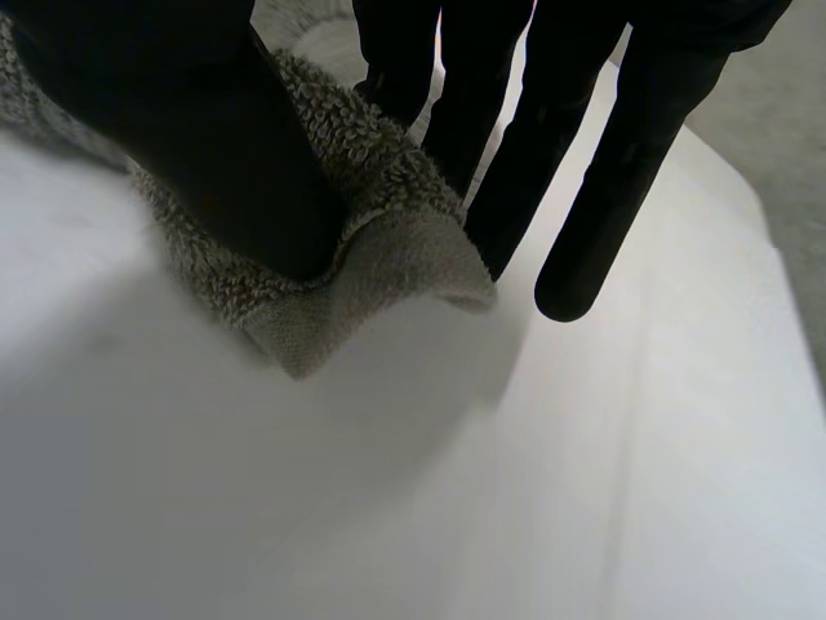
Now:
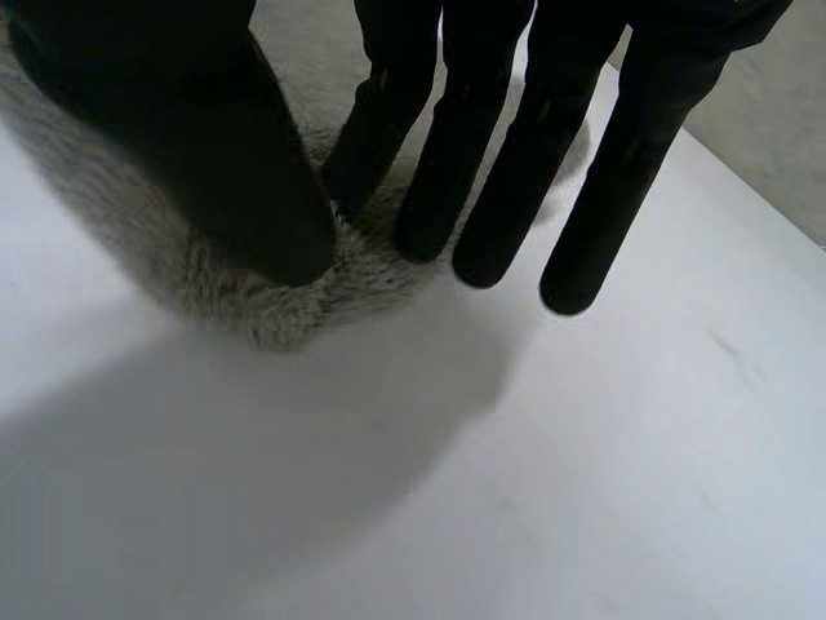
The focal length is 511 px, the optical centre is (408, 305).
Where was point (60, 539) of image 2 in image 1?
out of view
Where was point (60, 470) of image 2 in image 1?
out of view
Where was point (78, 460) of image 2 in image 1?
out of view
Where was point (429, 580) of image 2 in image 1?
out of view
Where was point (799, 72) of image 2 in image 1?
out of view
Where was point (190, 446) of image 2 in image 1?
out of view
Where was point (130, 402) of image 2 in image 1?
out of view
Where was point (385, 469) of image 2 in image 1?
out of view
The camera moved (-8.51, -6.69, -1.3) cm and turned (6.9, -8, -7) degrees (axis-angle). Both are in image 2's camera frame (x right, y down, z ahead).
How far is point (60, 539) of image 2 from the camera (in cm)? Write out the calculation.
Same point in image 1: out of view, so can't triangulate
Depth ≈ 9.6 cm
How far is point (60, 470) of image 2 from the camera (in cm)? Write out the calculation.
Same point in image 1: out of view, so can't triangulate
Depth ≈ 10.2 cm
